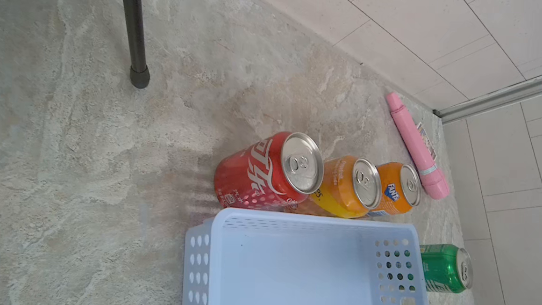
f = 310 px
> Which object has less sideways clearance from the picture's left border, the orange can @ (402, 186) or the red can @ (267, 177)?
The red can
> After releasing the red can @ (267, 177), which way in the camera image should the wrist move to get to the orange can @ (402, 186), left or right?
Right
